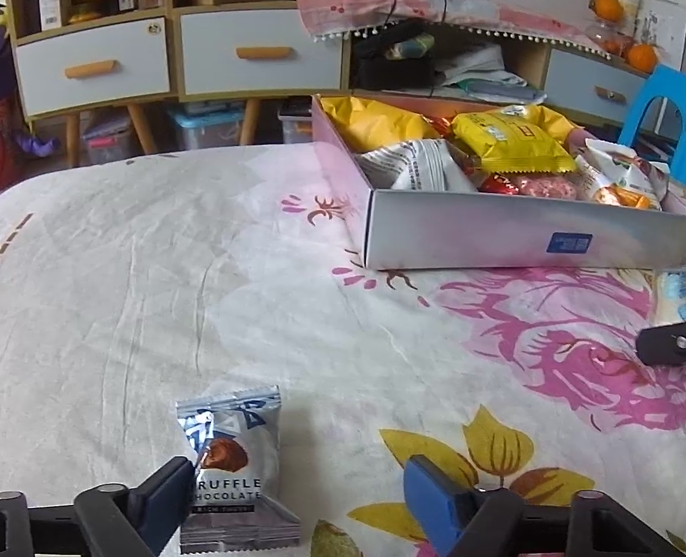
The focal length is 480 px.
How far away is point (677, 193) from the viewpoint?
1.491ft

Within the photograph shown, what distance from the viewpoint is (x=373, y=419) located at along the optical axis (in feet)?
0.579

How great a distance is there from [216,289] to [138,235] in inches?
3.17

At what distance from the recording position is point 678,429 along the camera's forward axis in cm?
17.3

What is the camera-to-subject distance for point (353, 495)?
149 mm

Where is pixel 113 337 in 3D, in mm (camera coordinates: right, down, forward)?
(-107, 25, 202)

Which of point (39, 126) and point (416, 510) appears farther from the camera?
point (39, 126)

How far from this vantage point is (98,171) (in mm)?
345

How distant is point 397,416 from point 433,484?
0.069m

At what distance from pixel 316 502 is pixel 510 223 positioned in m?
0.176

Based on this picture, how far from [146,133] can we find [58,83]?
0.262m

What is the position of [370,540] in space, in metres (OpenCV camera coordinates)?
(0.010, 0.084, 0.136)

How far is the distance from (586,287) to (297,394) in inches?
7.20

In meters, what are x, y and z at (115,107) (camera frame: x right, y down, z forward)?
(-0.558, -0.453, 1.050)

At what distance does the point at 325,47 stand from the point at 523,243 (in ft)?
3.011

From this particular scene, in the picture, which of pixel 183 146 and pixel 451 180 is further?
pixel 183 146

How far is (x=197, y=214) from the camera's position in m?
0.294

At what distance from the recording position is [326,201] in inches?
12.50

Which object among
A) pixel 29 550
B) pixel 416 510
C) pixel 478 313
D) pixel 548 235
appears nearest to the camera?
pixel 29 550

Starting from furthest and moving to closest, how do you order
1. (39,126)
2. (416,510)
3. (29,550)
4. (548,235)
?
(39,126)
(548,235)
(416,510)
(29,550)

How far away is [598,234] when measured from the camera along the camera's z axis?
0.850 feet

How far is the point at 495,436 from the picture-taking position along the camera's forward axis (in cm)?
17.4

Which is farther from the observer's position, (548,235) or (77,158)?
(77,158)
